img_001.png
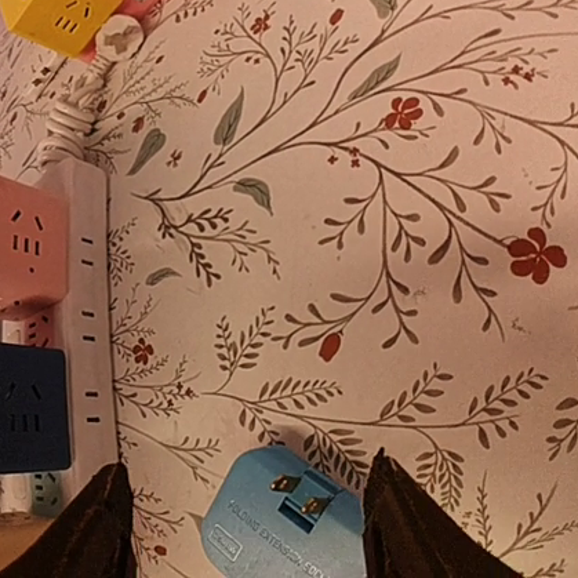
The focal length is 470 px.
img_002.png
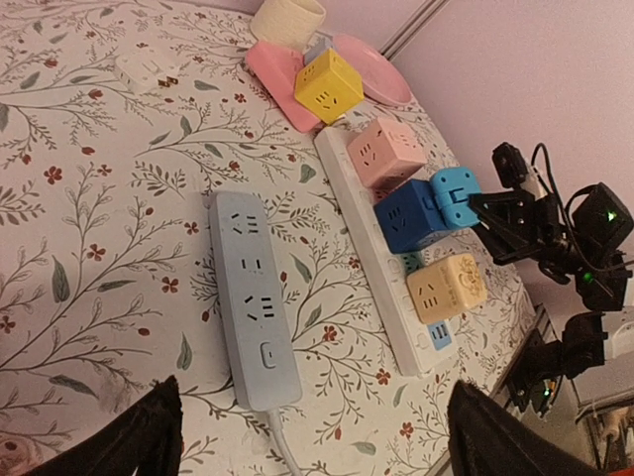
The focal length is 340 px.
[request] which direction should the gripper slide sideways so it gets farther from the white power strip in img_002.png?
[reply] left
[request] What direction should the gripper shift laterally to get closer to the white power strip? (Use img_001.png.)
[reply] left
